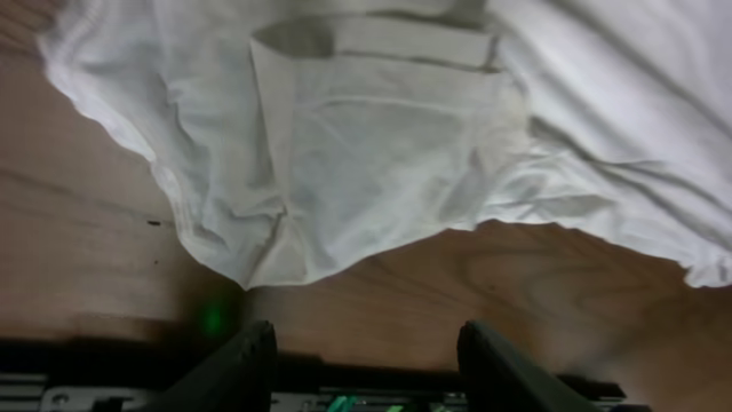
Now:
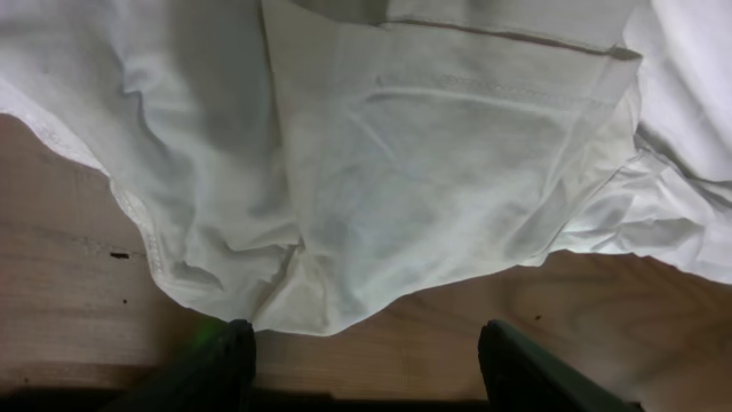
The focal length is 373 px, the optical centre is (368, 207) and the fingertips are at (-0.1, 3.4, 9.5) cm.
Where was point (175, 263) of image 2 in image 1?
[195, 224]
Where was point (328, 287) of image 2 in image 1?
[304, 241]
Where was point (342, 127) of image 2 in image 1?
[306, 124]
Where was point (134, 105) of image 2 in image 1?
[173, 111]
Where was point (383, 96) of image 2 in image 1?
[335, 102]
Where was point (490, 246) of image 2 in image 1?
[426, 212]
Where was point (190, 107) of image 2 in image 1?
[208, 111]
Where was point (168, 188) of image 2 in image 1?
[193, 166]
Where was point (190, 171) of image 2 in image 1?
[207, 155]
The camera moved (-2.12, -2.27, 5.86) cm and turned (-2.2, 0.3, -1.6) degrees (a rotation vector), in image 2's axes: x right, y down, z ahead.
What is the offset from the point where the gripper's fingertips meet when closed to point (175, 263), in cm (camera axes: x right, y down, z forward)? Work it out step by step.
Match in image 1: (195, 224)
Lens distortion: small
Without the rotation = (195, 224) rotated by (2.2, -0.3, 1.6) degrees = (193, 205)
Disparity in y = 205 - 263 = -58 px
Pixels from centre = 205 - 207 = -2 px
Depth = (focal length * move down - pixels from centre * move ahead) / disparity = (373 * (-2.27) - (-2) * 5.86) / (-58) = (-846.71 - (-11.72)) / (-58) = -834.99 / (-58) = 14.4 cm
Right of the camera = (x - centre x) * depth / focal length = (175 - 368) * 14.4 / 373 = -7.5 cm
Down from the camera = (y - centre y) * depth / focal length = (263 - 207) * 14.4 / 373 = 2.2 cm
Offset = (right, down, depth) - fingertips = (-7.5, 2.2, 14.4) - (-0.1, 3.4, 9.5) = (-7.4, -1.2, 4.9) cm
Between the fingers? no
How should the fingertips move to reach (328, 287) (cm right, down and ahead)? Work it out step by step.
Match in image 1: (304, 241)
Lens distortion: small
Without the rotation = (304, 241) rotated by (2.2, -0.3, 1.6) degrees = (301, 225)
Disparity in y = 225 - 287 = -62 px
Pixels from centre = 225 - 207 = 18 px
Depth = (focal length * move down - pixels from centre * move ahead) / disparity = (373 * (-2.27) - 18 * 5.86) / (-62) = (-846.71 - 105.48) / (-62) = -952.19 / (-62) = 15.4 cm
Right of the camera = (x - centre x) * depth / focal length = (328 - 368) * 15.4 / 373 = -1.7 cm
Down from the camera = (y - centre y) * depth / focal length = (287 - 207) * 15.4 / 373 = 3.3 cm
Offset = (right, down, depth) - fingertips = (-1.7, 3.3, 15.4) - (-0.1, 3.4, 9.5) = (-1.6, -0.1, 5.9) cm
Between the fingers? no
